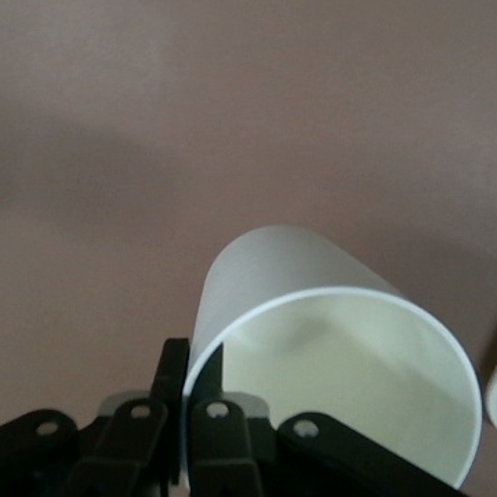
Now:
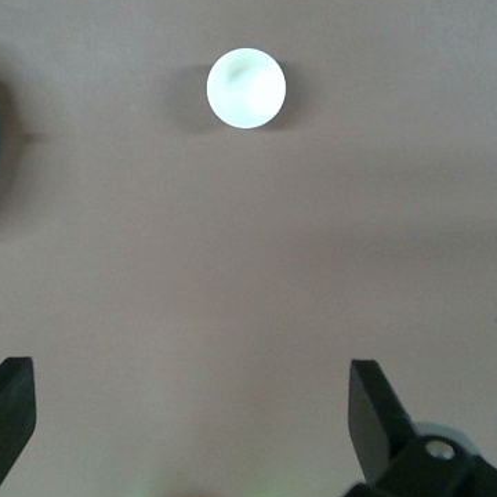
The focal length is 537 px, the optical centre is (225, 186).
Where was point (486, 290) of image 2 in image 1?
out of view
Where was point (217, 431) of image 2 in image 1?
out of view
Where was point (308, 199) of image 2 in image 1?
hidden
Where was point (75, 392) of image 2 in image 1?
out of view
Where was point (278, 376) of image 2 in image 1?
out of view
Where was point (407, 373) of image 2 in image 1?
out of view
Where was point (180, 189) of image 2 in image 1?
out of view
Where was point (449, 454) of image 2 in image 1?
on the gripper
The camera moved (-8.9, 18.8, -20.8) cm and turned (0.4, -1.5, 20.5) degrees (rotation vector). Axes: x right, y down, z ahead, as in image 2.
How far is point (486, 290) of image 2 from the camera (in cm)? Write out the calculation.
Match in image 1: out of view, so can't triangulate
Depth by eye ≈ 63.4 cm
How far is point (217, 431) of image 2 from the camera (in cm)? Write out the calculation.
Match in image 1: out of view, so can't triangulate
Depth by eye ≈ 67.5 cm
